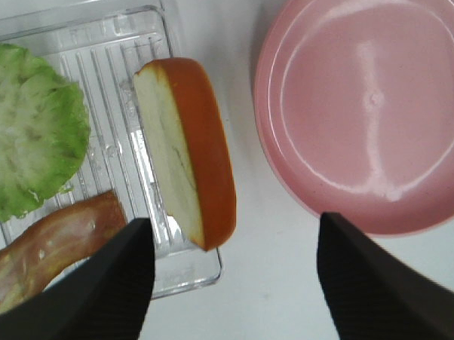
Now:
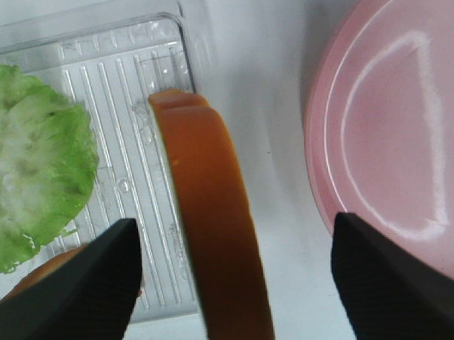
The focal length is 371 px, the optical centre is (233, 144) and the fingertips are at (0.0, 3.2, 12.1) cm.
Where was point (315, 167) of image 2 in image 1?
[264, 132]
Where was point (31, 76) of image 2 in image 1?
[39, 58]
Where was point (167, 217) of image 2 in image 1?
[148, 175]
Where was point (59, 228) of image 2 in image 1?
[58, 186]
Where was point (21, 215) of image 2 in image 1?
[28, 173]
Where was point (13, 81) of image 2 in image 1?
[25, 61]
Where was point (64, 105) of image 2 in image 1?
[63, 83]
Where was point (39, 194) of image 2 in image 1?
[42, 156]
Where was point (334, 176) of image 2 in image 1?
[278, 139]
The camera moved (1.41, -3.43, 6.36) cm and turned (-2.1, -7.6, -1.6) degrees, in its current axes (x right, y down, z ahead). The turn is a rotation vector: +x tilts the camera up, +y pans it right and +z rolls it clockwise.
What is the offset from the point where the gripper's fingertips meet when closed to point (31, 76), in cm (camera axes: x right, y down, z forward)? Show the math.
Match in image 1: (39, 58)
Lens distortion: small
Without the rotation = (39, 58) rotated by (2.1, 7.6, 1.6) degrees = (99, 44)
Shift in x = 99 − 31 = 68 px
Pixels from centre = 99 − 233 = -134 px
Depth = (focal length × move right − pixels from centre × move ahead) / shift = (371 × 1.41 − (-134) × 6.36) / 68 = (523.11 − (-852.24)) / 68 = 1375.35 / 68 = 20.2 cm
Right of the camera ≈ -10.8 cm
Down from the camera ≈ -3.7 cm
Offset = (right, down, depth) − fingertips = (-10.8, -3.7, 20.2) − (0.0, 3.2, 12.1) = (-10.8, -6.9, 8.1) cm
Would the fingertips close on that exact spot? no
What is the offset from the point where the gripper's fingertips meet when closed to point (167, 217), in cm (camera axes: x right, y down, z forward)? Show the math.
Match in image 1: (148, 175)
Lens distortion: small
Without the rotation = (148, 175) rotated by (2.1, 7.6, 1.6) degrees = (198, 159)
Shift in y = 159 − 217 = -58 px
Pixels from centre = 159 − 144 = 15 px
Depth = (focal length × move down − pixels from centre × move ahead) / shift = (371 × (-3.43) − 15 × 6.36) / (-58) = (-1272.53 − 95.4) / (-58) = -1367.93 / (-58) = 23.6 cm
Right of the camera = (x − centre x) × depth / focal length = (167 − 233) × 23.6 / 371 = -4.2 cm
Down from the camera = (y − centre y) × depth / focal length = (217 − 144) × 23.6 / 371 = 4.6 cm
Offset = (right, down, depth) − fingertips = (-4.2, 4.6, 23.6) − (0.0, 3.2, 12.1) = (-4.2, 1.4, 11.5) cm
Would the fingertips close on that exact spot? no
